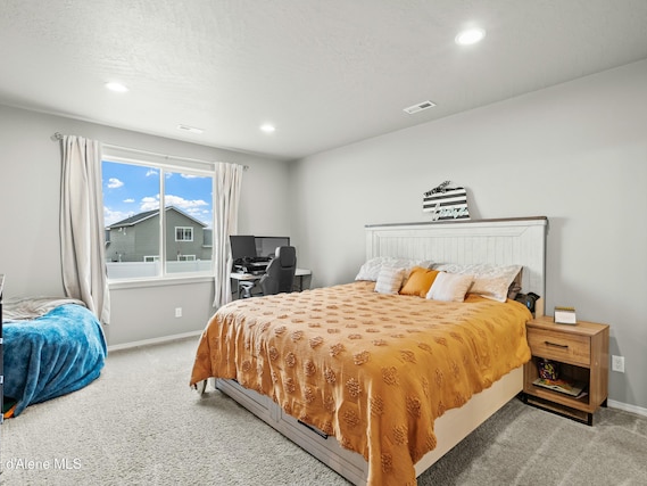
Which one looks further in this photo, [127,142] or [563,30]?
[127,142]

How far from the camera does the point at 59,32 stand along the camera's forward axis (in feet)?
6.86

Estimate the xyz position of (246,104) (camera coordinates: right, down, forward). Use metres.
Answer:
(-0.73, -1.32, 3.21)

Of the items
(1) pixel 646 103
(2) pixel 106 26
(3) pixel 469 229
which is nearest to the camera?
(2) pixel 106 26

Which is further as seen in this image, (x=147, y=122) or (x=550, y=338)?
(x=147, y=122)

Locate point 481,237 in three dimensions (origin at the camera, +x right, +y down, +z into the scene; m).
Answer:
(1.52, -0.06, 3.21)

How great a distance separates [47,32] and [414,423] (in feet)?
9.95

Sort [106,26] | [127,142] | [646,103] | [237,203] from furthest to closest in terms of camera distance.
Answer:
[237,203] → [127,142] → [646,103] → [106,26]

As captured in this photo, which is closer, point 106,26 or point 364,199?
point 106,26

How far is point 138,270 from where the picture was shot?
4.22 m

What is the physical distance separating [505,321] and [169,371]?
297 centimetres

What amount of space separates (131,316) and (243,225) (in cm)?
187

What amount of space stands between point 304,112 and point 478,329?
2.58 meters

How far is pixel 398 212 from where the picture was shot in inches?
158

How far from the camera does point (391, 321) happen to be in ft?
7.25

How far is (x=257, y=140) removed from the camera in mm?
4401

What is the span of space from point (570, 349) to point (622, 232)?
97 cm

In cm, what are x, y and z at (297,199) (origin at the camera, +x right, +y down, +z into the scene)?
(-43, -71, 551)

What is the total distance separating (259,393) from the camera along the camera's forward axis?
2211 millimetres

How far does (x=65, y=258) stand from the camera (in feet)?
11.6

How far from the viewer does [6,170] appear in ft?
10.8

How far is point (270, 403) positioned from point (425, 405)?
3.77 feet

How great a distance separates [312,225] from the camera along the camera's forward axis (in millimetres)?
5248
